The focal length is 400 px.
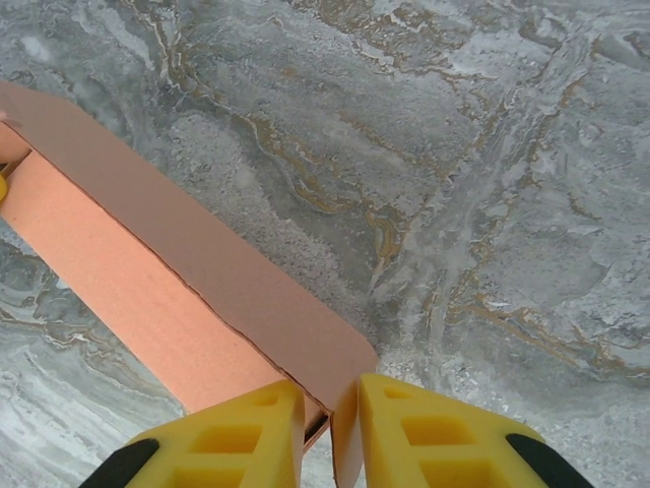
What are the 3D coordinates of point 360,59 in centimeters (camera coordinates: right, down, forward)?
(2.1, -11.4, 24.4)

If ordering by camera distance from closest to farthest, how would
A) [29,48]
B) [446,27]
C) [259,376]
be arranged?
[259,376] → [446,27] → [29,48]

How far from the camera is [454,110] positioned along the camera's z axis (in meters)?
0.227

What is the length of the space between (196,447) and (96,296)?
0.086m

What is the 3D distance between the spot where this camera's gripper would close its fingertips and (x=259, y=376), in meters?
0.028

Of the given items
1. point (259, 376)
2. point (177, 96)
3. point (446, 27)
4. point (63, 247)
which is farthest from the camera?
point (177, 96)

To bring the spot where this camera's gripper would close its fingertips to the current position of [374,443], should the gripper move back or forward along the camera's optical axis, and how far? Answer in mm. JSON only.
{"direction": "back", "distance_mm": 22}

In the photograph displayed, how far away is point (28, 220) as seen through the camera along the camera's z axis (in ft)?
0.467

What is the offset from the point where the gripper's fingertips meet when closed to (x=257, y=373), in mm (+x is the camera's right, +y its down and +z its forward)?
(-21, 1, 19)

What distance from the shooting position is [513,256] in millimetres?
207

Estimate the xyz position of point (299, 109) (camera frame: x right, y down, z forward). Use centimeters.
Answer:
(-1.7, -8.3, 24.5)

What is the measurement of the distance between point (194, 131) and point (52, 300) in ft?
0.461

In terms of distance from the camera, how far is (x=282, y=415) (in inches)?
2.84

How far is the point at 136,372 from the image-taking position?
9.11 inches

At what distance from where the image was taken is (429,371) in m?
0.204

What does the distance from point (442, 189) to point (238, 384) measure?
0.156 metres

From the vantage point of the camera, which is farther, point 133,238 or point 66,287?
point 66,287

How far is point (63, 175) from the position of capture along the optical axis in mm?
138

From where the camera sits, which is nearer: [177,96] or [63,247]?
[63,247]

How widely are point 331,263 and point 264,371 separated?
0.380 feet

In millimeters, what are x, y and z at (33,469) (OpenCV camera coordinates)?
(-172, 132, 231)

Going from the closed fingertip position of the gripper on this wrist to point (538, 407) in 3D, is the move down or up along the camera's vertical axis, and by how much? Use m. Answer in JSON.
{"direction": "down", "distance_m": 0.044}

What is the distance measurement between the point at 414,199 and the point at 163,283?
0.145 m

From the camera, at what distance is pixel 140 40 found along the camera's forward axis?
0.276 meters

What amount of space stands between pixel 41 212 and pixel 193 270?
6.8cm

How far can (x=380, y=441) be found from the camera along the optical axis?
63mm

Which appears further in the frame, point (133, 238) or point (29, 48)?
point (29, 48)
